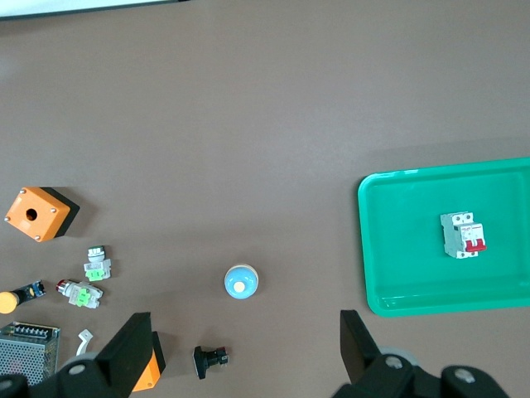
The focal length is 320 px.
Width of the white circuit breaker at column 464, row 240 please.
0.066 metres

